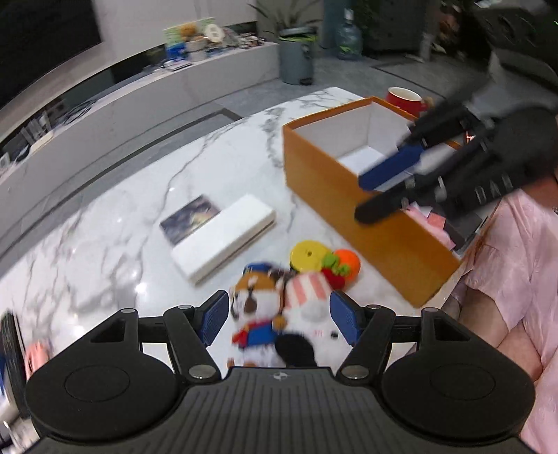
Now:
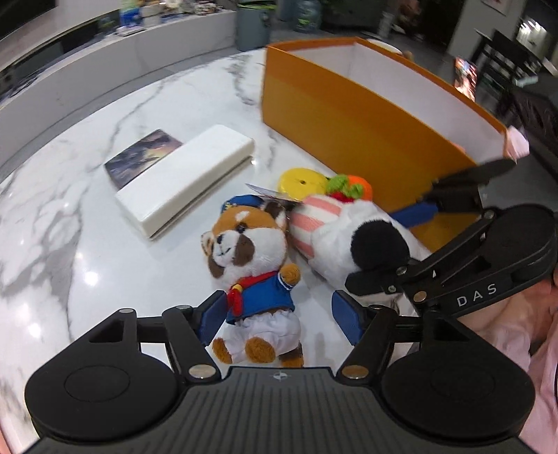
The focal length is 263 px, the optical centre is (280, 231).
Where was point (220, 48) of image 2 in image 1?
[266, 80]
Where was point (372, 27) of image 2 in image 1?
[413, 50]
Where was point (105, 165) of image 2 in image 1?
[160, 224]
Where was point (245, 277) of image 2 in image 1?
[251, 323]
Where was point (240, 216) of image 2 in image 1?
[251, 280]
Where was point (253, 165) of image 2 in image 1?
[275, 229]
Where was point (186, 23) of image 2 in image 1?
[230, 58]
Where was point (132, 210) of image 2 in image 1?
[181, 263]
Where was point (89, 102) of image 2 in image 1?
[143, 132]
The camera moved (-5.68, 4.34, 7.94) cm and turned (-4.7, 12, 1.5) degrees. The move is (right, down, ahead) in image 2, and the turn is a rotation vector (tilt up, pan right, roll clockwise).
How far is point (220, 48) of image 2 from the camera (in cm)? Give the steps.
In image 1: (266, 80)
Lens distortion: too large to triangulate
Depth ≈ 151.7 cm
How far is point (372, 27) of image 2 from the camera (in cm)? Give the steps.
In image 1: (413, 50)
Lens distortion: too large to triangulate
Depth ≈ 244.6 cm
